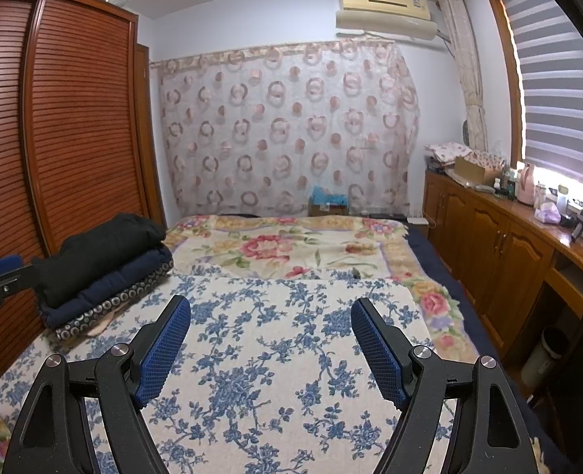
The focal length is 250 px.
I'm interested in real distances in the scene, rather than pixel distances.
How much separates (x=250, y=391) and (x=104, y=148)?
4.122 feet

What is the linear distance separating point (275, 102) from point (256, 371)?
6.876ft

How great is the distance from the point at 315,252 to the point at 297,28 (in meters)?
1.92

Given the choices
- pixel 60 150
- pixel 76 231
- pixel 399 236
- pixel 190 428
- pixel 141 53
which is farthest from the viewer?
pixel 141 53

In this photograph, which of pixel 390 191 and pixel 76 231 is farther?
pixel 390 191

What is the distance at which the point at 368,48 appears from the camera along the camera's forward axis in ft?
5.39

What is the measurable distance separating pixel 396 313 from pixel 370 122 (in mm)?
1945

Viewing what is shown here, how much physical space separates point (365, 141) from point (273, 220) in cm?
111.8

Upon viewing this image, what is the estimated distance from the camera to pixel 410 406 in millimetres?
55

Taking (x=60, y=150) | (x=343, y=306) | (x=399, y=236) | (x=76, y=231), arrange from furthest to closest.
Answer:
(x=399, y=236) > (x=76, y=231) > (x=60, y=150) > (x=343, y=306)

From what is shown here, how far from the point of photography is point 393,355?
0.08 meters

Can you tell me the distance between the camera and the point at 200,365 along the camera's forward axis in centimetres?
29.9

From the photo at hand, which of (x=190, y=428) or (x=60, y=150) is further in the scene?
(x=60, y=150)

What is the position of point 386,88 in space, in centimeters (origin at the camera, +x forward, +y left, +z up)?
(177.2, -83.7, 124.7)

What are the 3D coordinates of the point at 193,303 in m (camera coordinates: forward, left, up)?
(0.427, 0.177, -0.123)

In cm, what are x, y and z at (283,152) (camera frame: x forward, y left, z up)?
(209.5, 6.2, 73.0)

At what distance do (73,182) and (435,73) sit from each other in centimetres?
273.0

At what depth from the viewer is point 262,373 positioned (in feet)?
0.97

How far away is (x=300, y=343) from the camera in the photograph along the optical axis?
34.3 centimetres

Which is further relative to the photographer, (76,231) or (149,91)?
(149,91)

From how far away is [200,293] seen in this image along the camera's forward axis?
0.46m

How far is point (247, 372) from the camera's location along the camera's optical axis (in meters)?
0.29

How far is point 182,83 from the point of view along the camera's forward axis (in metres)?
1.85
